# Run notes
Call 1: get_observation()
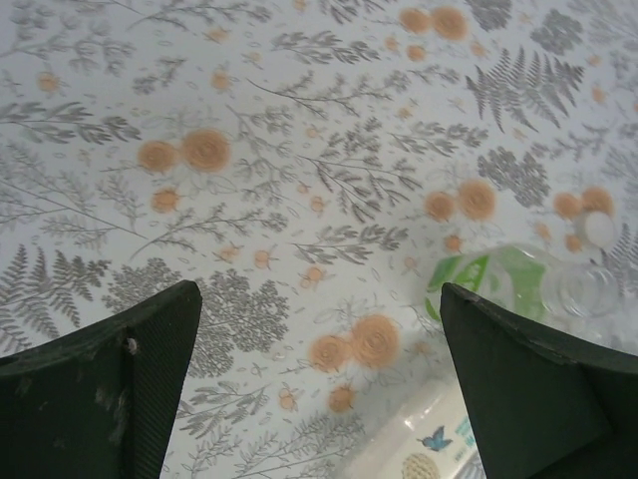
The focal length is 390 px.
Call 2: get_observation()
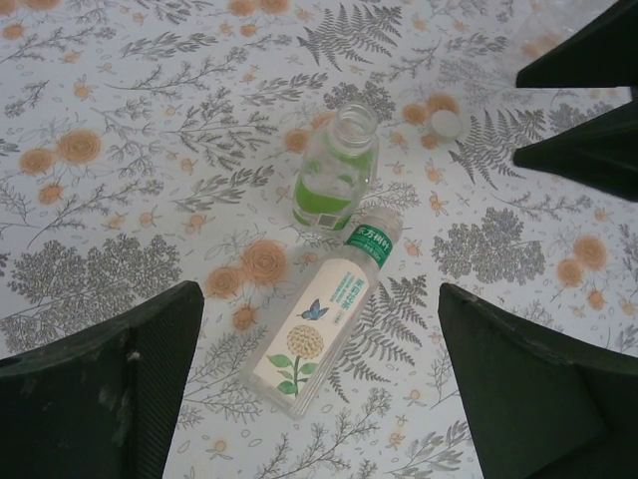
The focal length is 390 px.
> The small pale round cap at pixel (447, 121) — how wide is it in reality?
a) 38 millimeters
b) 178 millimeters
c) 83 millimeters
a
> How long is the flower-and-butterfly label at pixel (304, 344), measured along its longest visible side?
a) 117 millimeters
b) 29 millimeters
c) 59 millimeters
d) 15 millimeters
a
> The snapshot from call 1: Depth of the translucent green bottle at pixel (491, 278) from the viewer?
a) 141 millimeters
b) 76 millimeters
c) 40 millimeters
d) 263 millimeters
d
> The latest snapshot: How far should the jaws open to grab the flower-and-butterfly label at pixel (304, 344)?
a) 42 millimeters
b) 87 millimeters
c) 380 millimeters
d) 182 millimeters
a
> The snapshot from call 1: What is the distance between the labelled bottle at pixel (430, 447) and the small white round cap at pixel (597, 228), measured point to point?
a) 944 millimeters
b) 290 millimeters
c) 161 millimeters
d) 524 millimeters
b
